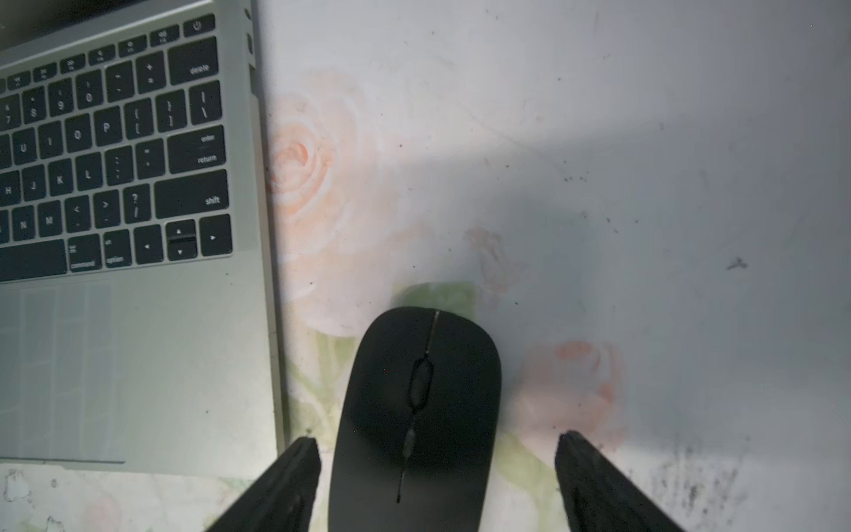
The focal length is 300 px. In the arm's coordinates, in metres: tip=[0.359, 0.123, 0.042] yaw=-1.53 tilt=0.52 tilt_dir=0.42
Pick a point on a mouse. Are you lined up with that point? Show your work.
Mouse: pixel (417, 392)
Going straight down, the gripper lands at: (436, 430)
Error right in the picture ≈ -0.007 m
Error up in the picture ≈ 0.011 m
Picture right, in the arm's axes = (cos(yaw), sin(yaw)) = (cos(-1.53), sin(-1.53)) = (0.041, -0.999)
Picture up, in the arm's axes = (-sin(yaw), cos(yaw)) = (0.999, 0.041)
Move = error right × picture right + error up × picture up = -0.007 × (0.041, -0.999) + 0.011 × (0.999, 0.041) = (0.011, 0.007) m
Goal = tip + move = (0.359, 0.123) + (0.011, 0.007) = (0.370, 0.130) m
Length of the move = √(0.011² + 0.007²) = 0.013 m
Lined up (within 0.02 m)? 0.013 < 0.02, so yes
